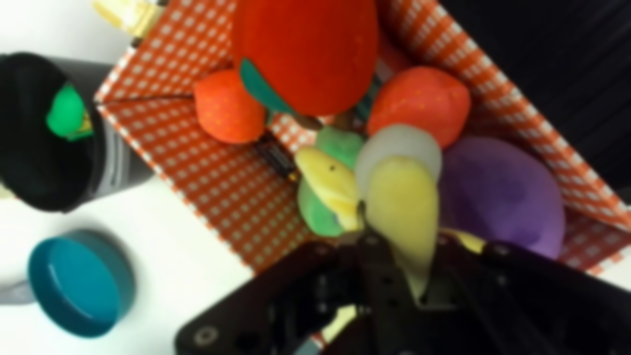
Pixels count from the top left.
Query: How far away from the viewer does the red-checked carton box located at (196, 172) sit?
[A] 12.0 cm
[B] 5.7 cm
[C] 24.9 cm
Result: C
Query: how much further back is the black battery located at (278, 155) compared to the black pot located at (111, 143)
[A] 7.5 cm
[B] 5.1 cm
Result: B
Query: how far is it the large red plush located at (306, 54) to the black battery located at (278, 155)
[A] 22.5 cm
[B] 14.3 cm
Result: B
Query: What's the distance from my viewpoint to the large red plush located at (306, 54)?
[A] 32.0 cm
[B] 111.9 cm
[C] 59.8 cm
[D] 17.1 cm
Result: D
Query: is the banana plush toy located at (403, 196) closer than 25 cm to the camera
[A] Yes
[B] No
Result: A
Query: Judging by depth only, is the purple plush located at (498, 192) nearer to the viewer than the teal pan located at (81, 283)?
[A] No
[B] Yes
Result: B
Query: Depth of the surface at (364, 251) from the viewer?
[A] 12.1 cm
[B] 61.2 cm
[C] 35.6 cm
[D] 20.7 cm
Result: A
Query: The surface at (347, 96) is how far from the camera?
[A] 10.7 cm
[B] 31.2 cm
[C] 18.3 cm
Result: C
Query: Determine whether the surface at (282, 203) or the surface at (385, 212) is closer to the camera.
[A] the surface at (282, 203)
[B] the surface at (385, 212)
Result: B
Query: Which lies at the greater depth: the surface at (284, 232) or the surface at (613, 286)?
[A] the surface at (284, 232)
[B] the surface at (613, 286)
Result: A
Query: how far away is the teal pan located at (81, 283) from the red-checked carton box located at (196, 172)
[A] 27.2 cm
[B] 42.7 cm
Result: A
